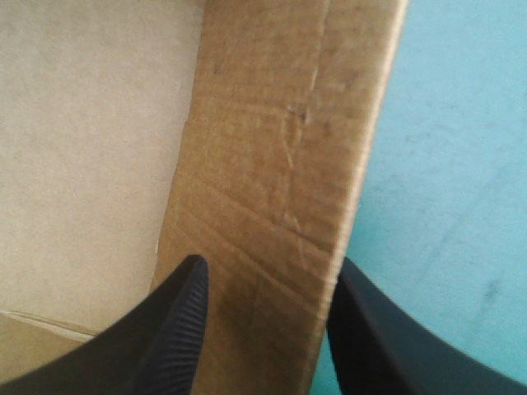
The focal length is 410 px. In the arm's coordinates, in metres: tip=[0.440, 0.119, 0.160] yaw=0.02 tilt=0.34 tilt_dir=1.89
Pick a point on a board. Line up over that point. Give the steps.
Board: pixel (272, 140)
Going straight down, the gripper lands at: (267, 285)
Gap right in the image ~ 0.001 m
Gap up in the image ~ 0.043 m
Image right, in the arm's axes = (cos(yaw), sin(yaw)) = (cos(0.02), sin(0.02)) = (1.000, 0.020)
Image up, in the arm's axes = (-sin(yaw), cos(yaw)) = (-0.020, 1.000)
Move = gap right * image right + gap up * image up = 0.001 * (1.000, 0.020) + 0.043 * (-0.020, 1.000) = (0.000, 0.043) m
Goal = tip + move = (0.440, 0.119) + (0.000, 0.043) = (0.440, 0.162) m
Distance to move = sqrt(0.000**2 + 0.043**2) = 0.043 m
Already lined up (within 0.02 m)? 0.043 >= 0.02, so no
